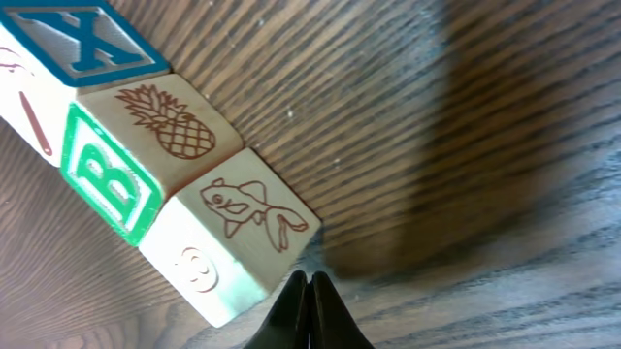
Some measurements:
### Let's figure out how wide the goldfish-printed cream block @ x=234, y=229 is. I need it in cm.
About 4 centimeters, judging by the image.

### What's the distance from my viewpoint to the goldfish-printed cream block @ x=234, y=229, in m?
Roughly 0.07 meters.

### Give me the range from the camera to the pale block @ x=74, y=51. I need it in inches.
About 3 inches.

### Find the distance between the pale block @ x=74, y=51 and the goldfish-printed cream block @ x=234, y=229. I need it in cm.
It's about 6 centimeters.

